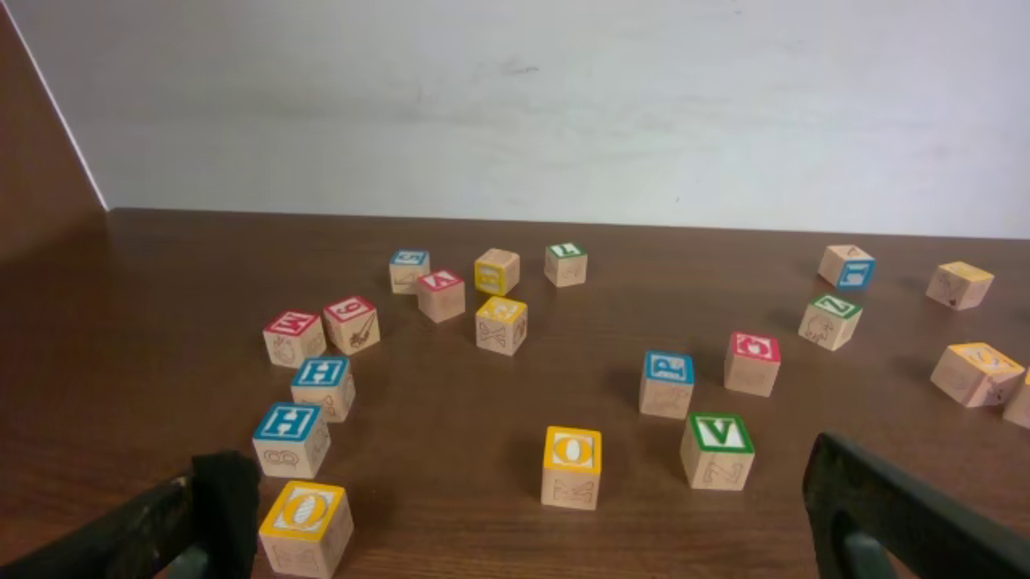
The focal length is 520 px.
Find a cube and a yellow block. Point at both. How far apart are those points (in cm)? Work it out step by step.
Cube: at (570, 484), depth: about 28.1 cm
Yellow block: at (309, 500), depth: about 25.6 cm
Difference in the image plane: about 13.1 cm
Depth difference = 28.1 - 25.6 = 2.5 cm
Straight-line distance = sqrt(difference in the image plane^2 + depth difference^2) = sqrt(13.1^2 + 2.5^2) = 13.3 cm
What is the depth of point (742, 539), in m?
0.27
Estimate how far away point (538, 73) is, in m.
0.56
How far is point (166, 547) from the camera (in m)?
0.07
